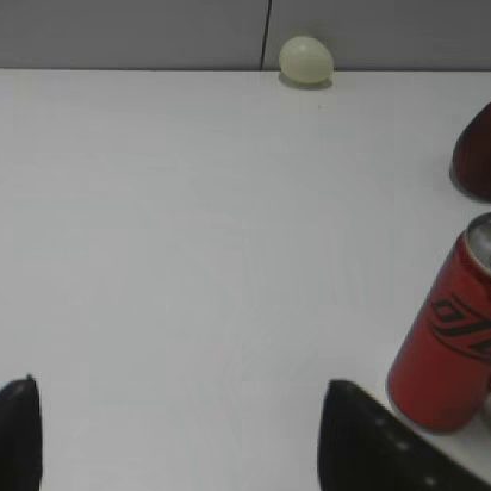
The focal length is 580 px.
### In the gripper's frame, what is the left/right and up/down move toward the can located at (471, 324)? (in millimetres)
right 148 millimetres, then down 59 millimetres

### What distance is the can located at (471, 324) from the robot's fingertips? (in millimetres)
228 millimetres

